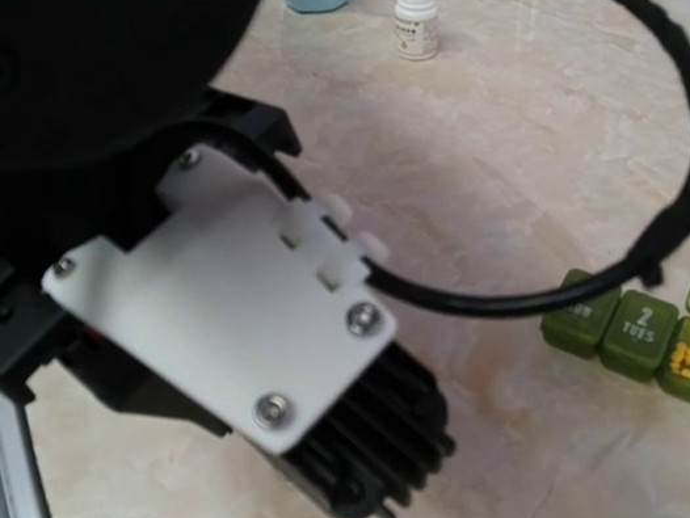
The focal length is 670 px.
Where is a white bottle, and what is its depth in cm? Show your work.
Position in the image: (415, 12)
Edges: (395, 20), (436, 20)
Size in pixels = 436 - 395 = 41 px
Real size ≈ 3.1 cm
Distance = focal length * real size / size in pixels = 670 * 3.1 / 41 = 50.7 cm
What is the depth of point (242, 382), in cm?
12.1
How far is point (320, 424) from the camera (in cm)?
12.9
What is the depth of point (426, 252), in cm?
36.9
